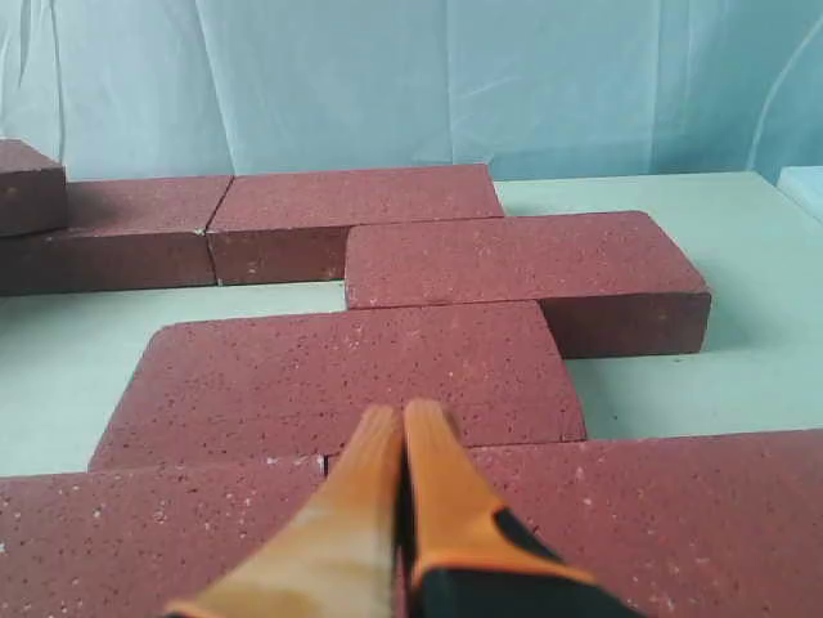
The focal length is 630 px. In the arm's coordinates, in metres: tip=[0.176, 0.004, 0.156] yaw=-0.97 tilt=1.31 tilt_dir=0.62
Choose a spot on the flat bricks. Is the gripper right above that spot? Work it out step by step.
Flat bricks: at (349, 374)
Going straight down, the gripper lands: below the image
Offset right in the image ≈ -0.040 m
Offset up in the image ≈ 0.175 m
Image right, in the arm's axes = (cos(yaw), sin(yaw)) = (cos(-0.97), sin(-0.97)) = (0.565, -0.825)
Image up, in the arm's axes = (-sin(yaw), cos(yaw)) = (0.825, 0.565)
Move = offset right · image right + offset up · image up = -0.040 · (0.565, -0.825) + 0.175 · (0.825, 0.565) = (0.122, 0.132) m
New position = tip + move = (0.176, 0.004) + (0.122, 0.132) = (0.298, 0.136) m
Distance to move = √(0.122² + 0.132²) = 0.180 m
Lined up (within 0.02 m)? 0.180 ≥ 0.02, so no
